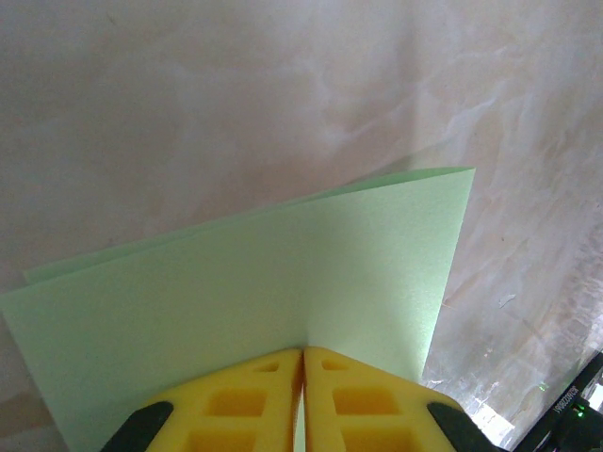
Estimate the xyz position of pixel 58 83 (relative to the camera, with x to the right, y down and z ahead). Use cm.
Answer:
(-2.9, -1.8, 4.5)

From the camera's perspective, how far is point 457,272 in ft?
0.417

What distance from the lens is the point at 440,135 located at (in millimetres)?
93

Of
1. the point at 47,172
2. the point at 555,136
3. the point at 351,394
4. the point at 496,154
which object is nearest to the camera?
the point at 47,172

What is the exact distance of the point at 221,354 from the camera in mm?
75

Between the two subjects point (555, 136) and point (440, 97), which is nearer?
point (440, 97)

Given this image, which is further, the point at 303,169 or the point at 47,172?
the point at 303,169

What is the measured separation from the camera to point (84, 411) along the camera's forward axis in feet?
0.204

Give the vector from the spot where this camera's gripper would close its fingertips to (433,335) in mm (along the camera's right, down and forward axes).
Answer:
(50, 5, 41)

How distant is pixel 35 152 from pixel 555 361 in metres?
0.353

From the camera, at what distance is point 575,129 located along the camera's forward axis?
0.142 meters

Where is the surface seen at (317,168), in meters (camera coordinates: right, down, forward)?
(0.004, -0.012, 0.073)

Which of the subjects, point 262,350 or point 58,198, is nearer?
point 58,198

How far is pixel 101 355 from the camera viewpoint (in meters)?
0.060

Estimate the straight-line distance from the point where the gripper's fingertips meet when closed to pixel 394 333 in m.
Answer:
0.033

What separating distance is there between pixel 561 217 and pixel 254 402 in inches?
6.62

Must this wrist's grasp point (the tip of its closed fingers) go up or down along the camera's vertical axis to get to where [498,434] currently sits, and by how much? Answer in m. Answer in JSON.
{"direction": "down", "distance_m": 0.113}

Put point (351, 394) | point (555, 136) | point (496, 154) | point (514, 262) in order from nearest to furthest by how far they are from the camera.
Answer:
1. point (351, 394)
2. point (496, 154)
3. point (555, 136)
4. point (514, 262)

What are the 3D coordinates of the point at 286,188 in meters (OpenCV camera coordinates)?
(-0.002, -0.008, 0.071)

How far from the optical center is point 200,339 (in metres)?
0.070

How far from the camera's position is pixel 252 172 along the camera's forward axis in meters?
0.065

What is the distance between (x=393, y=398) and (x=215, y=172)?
5.1cm

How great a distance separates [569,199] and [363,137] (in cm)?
14.2

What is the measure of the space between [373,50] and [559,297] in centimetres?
22.0

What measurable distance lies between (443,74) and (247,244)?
0.060 m

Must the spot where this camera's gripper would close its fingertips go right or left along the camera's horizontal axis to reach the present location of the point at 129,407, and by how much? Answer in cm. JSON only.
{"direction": "left", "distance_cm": 3.1}

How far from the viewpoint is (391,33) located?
0.072m
